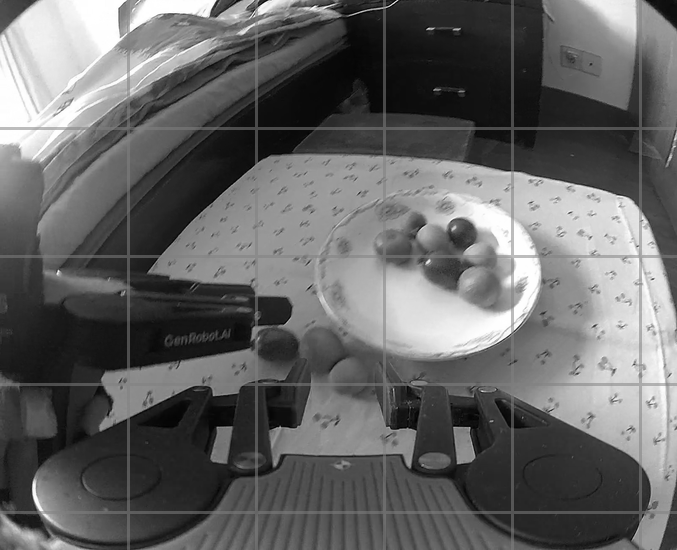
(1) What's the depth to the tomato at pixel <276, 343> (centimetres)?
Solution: approx. 23.4 centimetres
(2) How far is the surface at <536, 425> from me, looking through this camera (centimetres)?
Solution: approx. 6.5 centimetres
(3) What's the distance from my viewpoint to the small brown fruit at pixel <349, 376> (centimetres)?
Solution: approx. 20.8 centimetres
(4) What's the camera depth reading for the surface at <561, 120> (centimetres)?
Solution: approx. 84.5 centimetres
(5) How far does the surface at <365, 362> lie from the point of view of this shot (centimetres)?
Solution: approx. 23.2 centimetres
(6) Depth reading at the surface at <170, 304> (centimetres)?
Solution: approx. 11.9 centimetres
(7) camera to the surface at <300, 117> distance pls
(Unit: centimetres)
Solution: approx. 62.6 centimetres
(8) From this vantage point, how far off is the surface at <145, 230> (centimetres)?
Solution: approx. 36.8 centimetres
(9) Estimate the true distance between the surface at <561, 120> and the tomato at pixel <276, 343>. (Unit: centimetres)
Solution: approx. 128.7 centimetres
